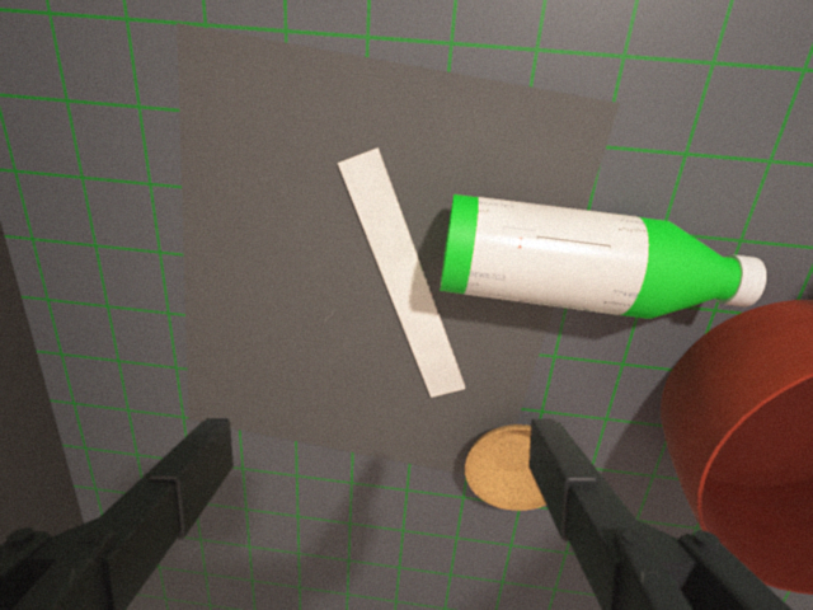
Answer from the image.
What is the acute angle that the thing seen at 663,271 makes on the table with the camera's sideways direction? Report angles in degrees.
about 6°
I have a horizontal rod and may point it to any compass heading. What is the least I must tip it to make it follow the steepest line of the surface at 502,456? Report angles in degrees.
about 0°
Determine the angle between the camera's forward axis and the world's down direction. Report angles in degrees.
about 24°
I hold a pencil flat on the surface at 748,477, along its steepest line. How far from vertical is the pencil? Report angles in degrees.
about 90°
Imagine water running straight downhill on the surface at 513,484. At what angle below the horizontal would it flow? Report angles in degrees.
about 32°
